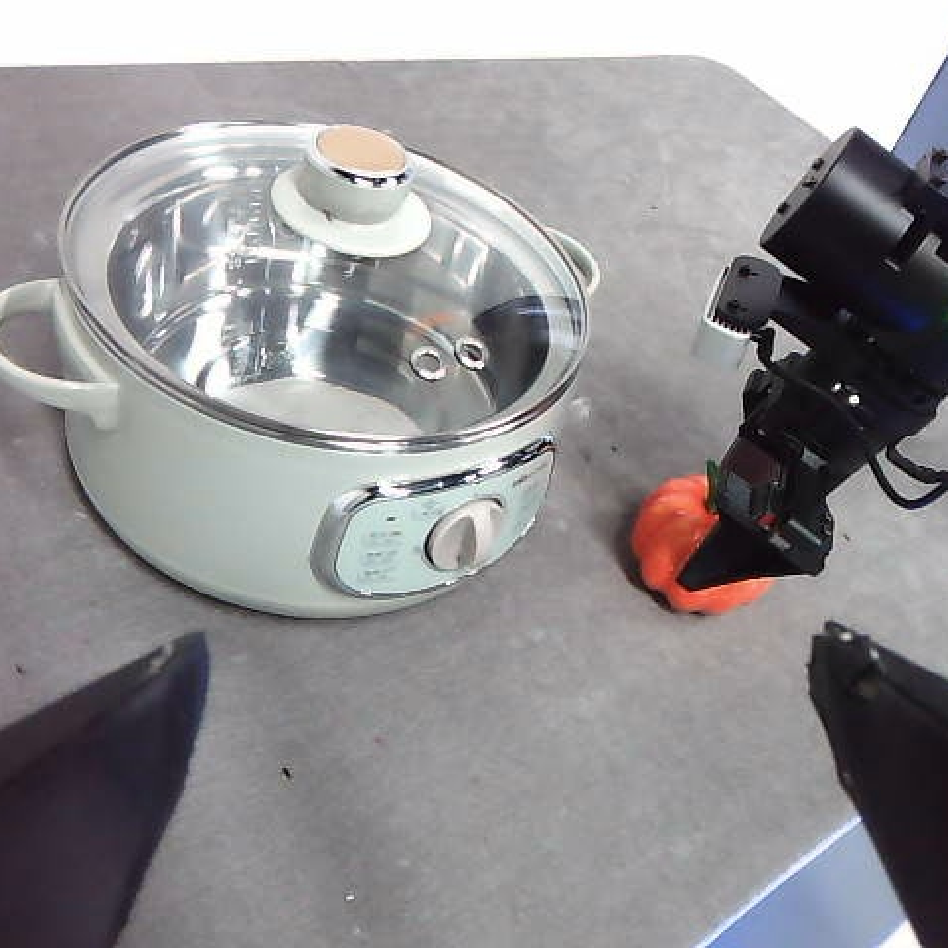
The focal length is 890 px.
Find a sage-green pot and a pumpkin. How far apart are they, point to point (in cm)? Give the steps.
Sage-green pot: at (265, 496), depth ≈ 36.1 cm
Pumpkin: at (668, 553), depth ≈ 48.6 cm
Difference in the image plane ≈ 18.7 cm
Depth difference = 48.6 - 36.1 = 12.5 cm
Distance = √(difference in the image plane² + depth difference²) = √(18.7² + 12.5²) = 22.5 cm
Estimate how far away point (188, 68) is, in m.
0.801
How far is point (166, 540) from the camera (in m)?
0.397
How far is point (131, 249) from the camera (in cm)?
40.6
